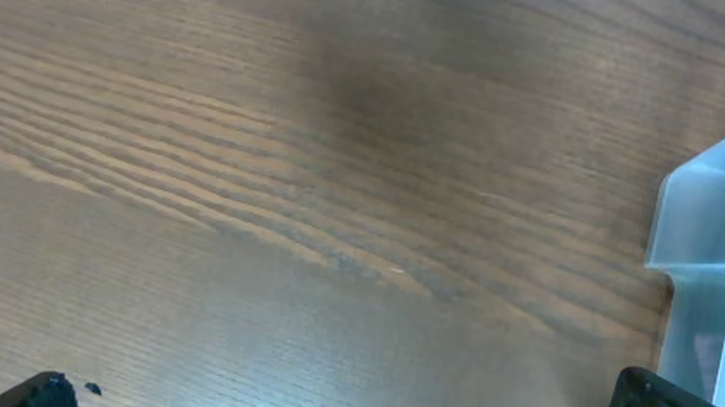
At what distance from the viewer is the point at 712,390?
0.324 meters

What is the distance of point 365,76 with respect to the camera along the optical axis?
36.5 centimetres

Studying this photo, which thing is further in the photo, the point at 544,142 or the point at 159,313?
the point at 544,142

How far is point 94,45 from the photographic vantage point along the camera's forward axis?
364 mm

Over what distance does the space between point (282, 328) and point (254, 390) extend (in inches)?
1.56

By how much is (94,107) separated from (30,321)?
14.1 cm

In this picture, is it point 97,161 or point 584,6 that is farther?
point 584,6

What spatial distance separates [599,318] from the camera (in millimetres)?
343

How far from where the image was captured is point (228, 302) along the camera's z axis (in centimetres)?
33.8

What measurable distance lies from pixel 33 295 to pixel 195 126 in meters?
0.146

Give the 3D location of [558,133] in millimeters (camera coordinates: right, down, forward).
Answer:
(124, -44, 362)

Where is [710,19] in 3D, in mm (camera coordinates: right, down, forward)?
(228, -121, 378)

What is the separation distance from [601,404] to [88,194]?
33.6 cm

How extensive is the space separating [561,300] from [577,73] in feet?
0.480

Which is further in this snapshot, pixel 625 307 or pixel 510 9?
pixel 510 9

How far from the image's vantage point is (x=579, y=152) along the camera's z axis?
0.361m

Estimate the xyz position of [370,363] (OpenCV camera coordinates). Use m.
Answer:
(0.004, 0.095, 0.334)

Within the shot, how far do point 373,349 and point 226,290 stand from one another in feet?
0.313

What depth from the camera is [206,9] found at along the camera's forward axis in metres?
0.371

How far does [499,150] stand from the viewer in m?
0.359

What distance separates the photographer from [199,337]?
333mm
